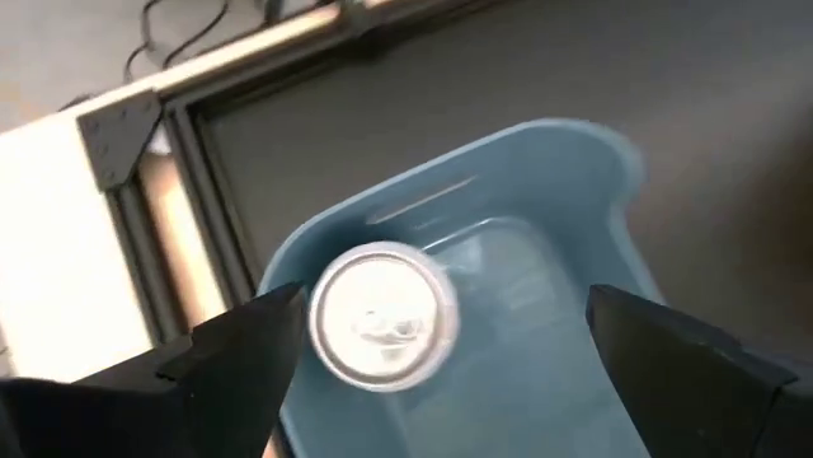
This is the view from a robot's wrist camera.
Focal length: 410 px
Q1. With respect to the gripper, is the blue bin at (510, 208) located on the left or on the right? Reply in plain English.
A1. Relative to the end effector, the blue bin at (510, 208) falls on the right.

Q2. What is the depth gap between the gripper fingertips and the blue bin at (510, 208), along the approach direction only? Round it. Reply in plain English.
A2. The gripper's remaining advance to be level with the blue bin at (510, 208) is 18 cm.

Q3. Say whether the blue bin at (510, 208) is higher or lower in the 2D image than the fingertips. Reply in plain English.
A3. The blue bin at (510, 208) is higher in the 2D image.

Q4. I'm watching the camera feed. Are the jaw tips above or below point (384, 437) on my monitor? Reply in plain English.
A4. The jaw tips appear above point (384, 437) in the photo.

